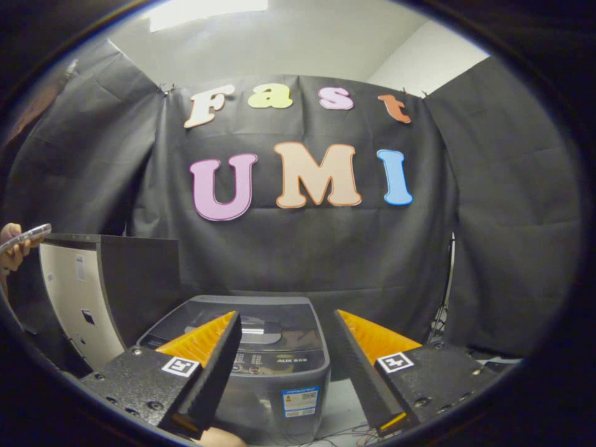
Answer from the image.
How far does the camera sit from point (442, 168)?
~82.8 centimeters.

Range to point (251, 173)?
~77.6 centimeters.

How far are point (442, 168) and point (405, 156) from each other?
~23.7 centimeters.

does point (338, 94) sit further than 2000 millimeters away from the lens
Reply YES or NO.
NO.

